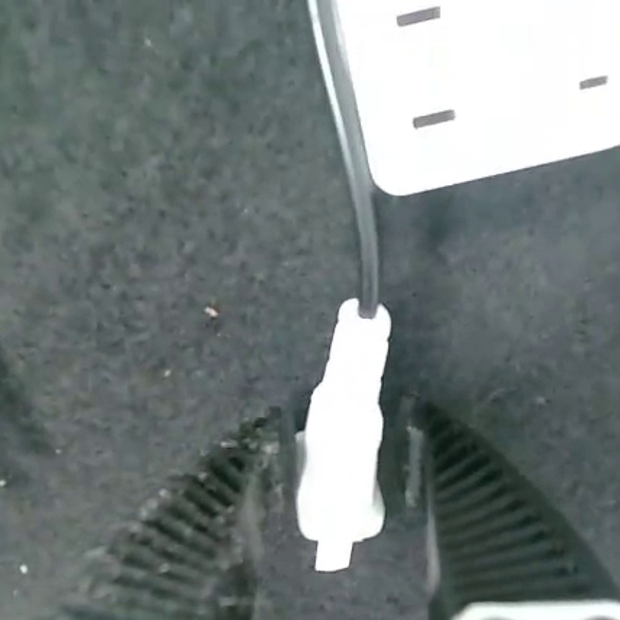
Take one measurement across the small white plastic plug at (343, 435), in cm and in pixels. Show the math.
True span ≈ 1.6 cm
Edges: (299, 434), (382, 436)
Span in the image = sqrt((382 - 299)^2 + (436 - 434)^2) = 83 px
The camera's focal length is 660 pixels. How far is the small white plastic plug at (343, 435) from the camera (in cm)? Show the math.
Depth = focal length * true span / span in the image = 660 * 1.6 / 83 = 12.7 cm
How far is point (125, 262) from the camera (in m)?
0.114
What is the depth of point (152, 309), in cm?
11.8
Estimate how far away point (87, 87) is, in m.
0.104
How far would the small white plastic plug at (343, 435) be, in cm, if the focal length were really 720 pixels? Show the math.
Depth = focal length * true span / span in the image = 720 * 1.6 / 83 = 13.9 cm
